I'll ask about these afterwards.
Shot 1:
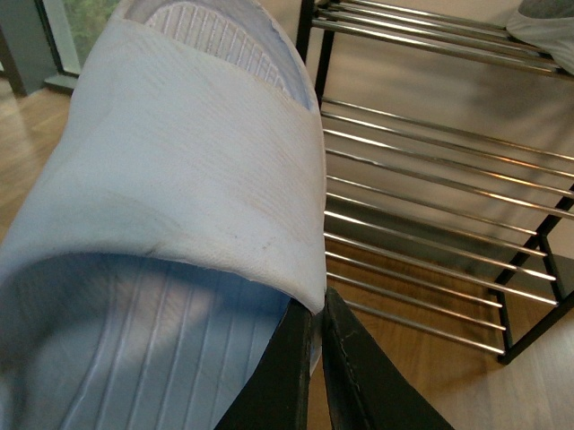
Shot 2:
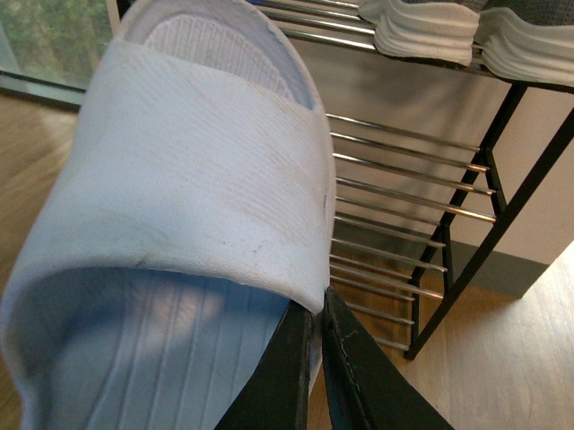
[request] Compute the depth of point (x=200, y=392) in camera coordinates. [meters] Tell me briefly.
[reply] Roughly 0.114 m.
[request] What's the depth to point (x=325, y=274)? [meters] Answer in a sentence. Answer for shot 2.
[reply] It's 0.093 m away.
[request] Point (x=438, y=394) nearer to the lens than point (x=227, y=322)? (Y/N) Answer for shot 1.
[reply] N
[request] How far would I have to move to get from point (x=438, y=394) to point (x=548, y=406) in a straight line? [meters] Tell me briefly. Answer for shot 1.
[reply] Roughly 0.190 m.
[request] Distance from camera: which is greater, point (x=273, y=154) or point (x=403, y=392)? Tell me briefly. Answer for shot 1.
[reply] point (x=273, y=154)
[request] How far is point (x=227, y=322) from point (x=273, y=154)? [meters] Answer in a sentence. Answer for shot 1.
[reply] My estimate is 0.058 m.
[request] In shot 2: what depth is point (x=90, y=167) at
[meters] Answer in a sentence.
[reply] I'd say 0.083 m.
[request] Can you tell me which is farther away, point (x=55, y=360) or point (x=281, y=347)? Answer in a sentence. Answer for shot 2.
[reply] It would be point (x=55, y=360).
